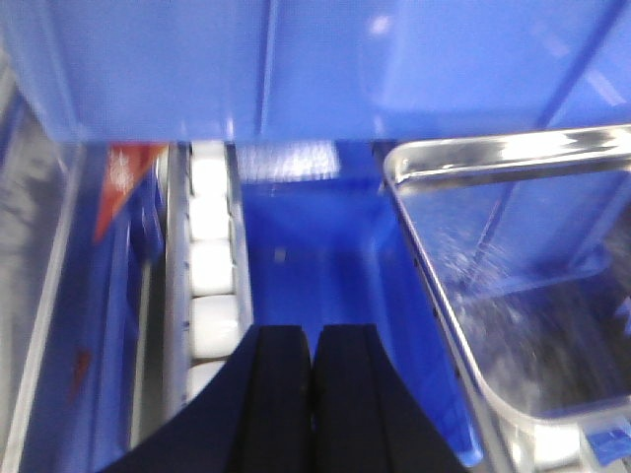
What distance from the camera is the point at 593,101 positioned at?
12.81 inches

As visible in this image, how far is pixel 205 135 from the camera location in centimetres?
29.4

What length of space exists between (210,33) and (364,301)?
73.0 centimetres

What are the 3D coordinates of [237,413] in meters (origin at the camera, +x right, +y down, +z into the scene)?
(-0.011, 0.032, 0.078)

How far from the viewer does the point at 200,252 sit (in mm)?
283

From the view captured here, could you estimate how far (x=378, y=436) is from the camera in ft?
0.24

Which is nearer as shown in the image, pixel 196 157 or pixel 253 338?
pixel 253 338

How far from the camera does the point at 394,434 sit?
2.91 inches

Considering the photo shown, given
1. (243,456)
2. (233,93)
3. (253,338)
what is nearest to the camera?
(243,456)

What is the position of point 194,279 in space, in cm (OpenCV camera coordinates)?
(-6.1, 3.6, 26.9)

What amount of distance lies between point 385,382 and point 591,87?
30.6cm

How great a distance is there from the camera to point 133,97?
263 millimetres

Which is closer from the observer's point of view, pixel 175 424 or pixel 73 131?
pixel 175 424

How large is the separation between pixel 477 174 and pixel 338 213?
1.806ft

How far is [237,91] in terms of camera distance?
0.27m

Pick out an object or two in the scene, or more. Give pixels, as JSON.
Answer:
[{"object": "tray", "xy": [532, 297]}]

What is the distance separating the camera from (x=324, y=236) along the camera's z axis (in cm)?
92.4

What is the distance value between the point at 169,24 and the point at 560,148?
0.27 m
